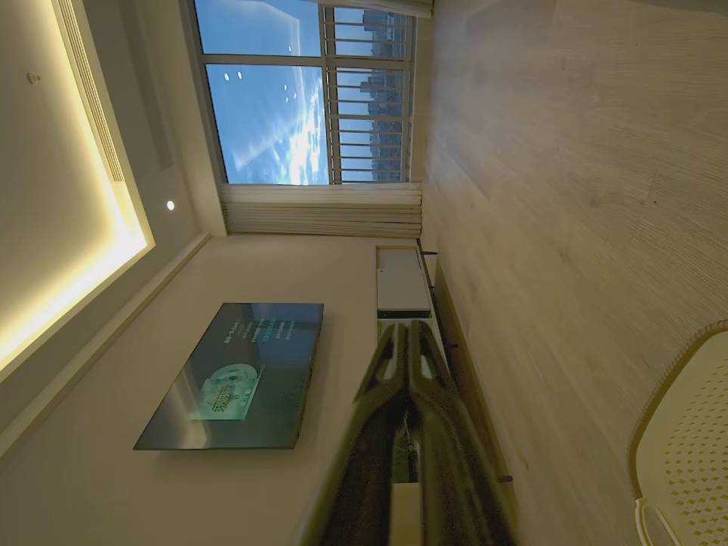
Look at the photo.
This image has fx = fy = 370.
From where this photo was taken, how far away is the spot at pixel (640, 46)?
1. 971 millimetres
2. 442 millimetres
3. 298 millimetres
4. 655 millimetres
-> 4
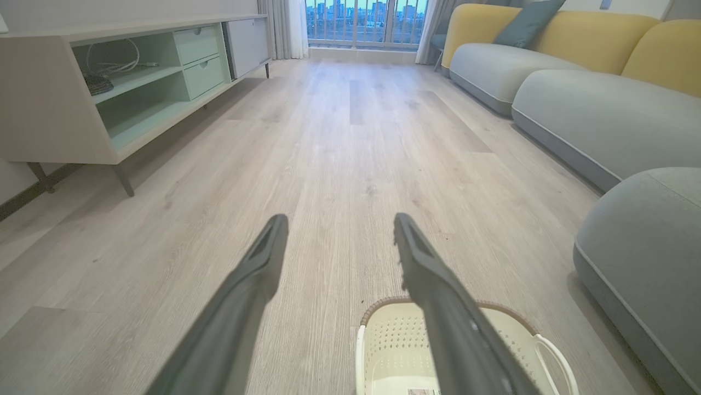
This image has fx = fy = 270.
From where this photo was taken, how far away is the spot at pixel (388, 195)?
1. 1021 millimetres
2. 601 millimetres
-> 1
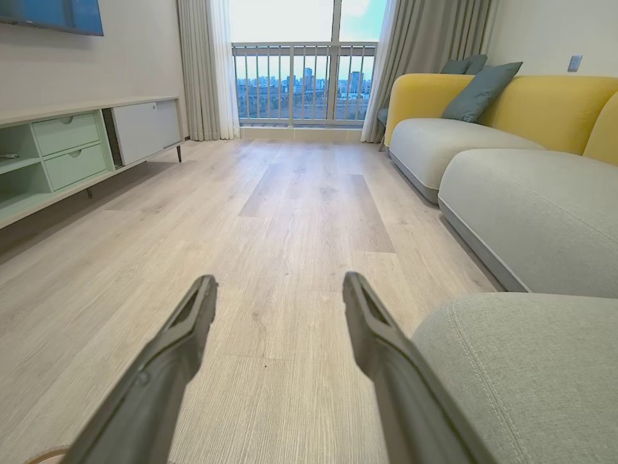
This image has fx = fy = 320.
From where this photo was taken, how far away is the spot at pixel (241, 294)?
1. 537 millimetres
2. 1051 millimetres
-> 2
